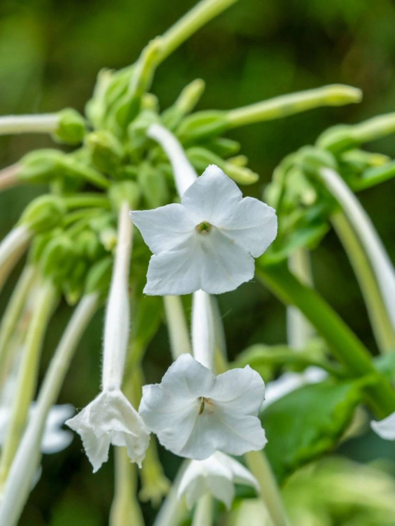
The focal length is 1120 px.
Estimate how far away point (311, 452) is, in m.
0.328
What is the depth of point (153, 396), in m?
0.248
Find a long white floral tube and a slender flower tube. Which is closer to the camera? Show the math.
Long white floral tube: at (118, 309), depth ~ 29.2 cm
Slender flower tube: at (112, 401), depth ~ 26.2 cm
Compare the depths: 26.2 < 29.2
Answer: slender flower tube
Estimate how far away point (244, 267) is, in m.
0.255
